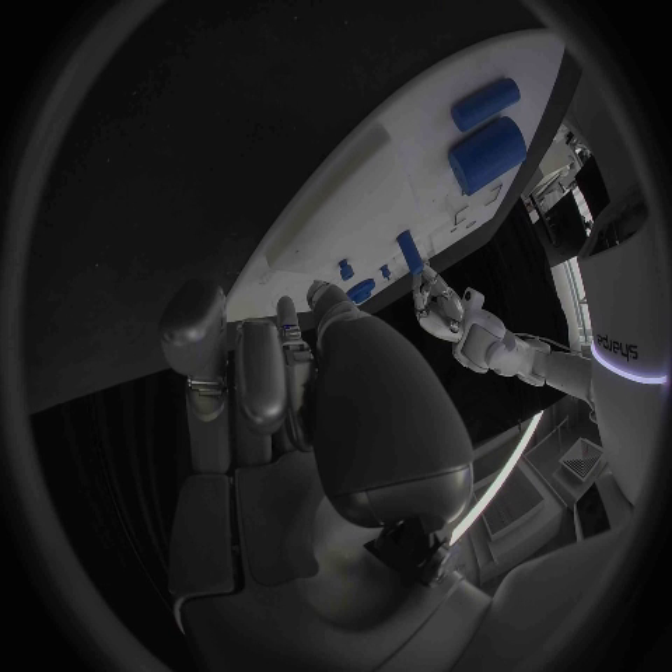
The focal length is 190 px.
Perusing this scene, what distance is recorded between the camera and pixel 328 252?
156 mm

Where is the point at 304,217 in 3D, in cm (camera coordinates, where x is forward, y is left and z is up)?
(11.2, 1.7, 6.1)

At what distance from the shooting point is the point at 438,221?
22.5 centimetres

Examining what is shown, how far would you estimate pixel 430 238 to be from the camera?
26.5 cm

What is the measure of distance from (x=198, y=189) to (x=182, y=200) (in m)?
0.010

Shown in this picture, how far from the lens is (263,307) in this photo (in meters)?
0.230

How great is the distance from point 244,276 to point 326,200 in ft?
0.303

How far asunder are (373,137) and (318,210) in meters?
0.048

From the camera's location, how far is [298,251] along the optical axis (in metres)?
0.134

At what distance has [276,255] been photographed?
0.129 metres

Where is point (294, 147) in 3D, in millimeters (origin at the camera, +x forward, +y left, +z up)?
(82, 20, 83)

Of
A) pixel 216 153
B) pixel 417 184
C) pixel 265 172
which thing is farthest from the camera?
pixel 417 184

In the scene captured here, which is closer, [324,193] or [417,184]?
[324,193]

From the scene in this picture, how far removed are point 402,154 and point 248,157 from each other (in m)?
0.101

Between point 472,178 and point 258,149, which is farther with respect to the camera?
point 472,178

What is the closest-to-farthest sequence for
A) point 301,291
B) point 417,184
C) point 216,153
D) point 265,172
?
point 216,153 → point 265,172 → point 417,184 → point 301,291

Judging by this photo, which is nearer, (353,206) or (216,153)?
(216,153)

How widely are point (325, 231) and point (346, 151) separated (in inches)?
1.88

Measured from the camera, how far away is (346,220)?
0.125 meters

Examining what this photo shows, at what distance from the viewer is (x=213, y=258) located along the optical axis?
12.3 centimetres

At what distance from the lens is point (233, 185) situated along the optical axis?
0.085m

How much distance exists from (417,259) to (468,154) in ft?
0.321

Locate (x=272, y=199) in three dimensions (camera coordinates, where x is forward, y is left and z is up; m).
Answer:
(0.106, 0.038, 0.071)
